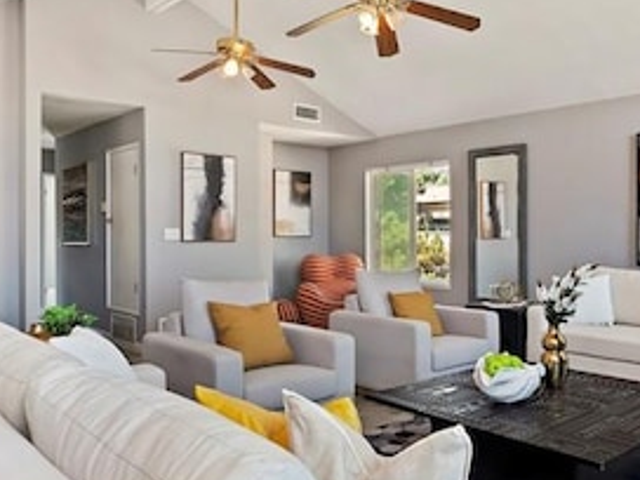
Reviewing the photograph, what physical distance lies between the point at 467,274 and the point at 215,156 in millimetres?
2920

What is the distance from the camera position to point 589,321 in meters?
4.75

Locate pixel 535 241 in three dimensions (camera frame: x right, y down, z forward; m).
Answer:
(2.12, 0.01, 6.22)

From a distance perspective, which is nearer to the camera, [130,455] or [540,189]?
[130,455]

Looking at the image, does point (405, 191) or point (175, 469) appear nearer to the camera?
point (175, 469)

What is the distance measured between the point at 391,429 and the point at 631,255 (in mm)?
3026

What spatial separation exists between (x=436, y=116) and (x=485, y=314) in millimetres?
2992

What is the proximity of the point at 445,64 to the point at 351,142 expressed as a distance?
2426 millimetres

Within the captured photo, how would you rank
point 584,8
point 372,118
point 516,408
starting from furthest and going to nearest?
point 372,118
point 584,8
point 516,408

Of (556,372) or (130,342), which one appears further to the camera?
(130,342)

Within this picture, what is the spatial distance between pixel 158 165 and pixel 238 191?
0.88 m

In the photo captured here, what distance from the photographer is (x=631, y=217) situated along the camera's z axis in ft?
17.9

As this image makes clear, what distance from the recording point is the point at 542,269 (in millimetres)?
6187

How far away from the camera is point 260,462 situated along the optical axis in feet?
2.98

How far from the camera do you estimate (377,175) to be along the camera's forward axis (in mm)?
8139

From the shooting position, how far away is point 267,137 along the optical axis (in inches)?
300

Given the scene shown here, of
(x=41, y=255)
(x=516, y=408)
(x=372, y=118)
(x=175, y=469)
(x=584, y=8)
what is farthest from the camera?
(x=372, y=118)

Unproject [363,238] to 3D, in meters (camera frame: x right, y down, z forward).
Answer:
(0.59, -0.03, 8.37)

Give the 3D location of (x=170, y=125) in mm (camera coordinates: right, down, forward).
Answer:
(-1404, -1107, 6400)

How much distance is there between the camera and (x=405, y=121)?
24.1 ft

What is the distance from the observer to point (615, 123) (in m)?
5.55

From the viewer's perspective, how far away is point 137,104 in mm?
6231

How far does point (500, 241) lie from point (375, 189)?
2074 millimetres
